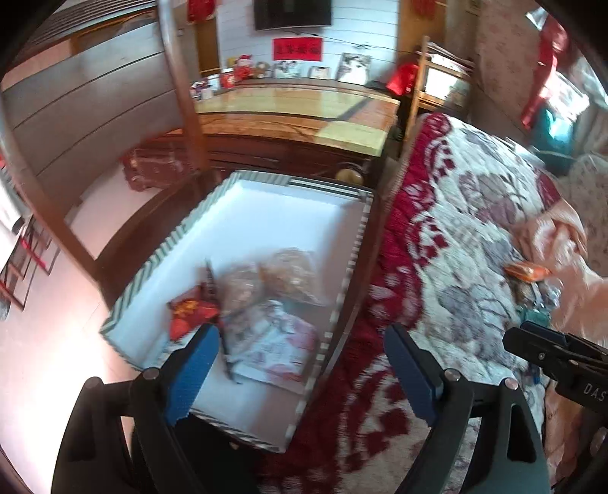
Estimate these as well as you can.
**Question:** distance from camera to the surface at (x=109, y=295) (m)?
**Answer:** About 0.253 m from the camera.

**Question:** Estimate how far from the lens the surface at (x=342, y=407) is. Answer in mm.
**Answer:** Its depth is about 194 mm.

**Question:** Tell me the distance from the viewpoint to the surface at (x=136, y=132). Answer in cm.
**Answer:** Somewhere near 28.5 cm.

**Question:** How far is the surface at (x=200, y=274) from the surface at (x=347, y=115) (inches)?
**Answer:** About 26.9 in apart.

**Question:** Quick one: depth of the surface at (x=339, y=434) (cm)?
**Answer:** Roughly 17.0 cm from the viewpoint.

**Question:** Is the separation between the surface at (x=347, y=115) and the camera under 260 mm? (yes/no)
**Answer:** No

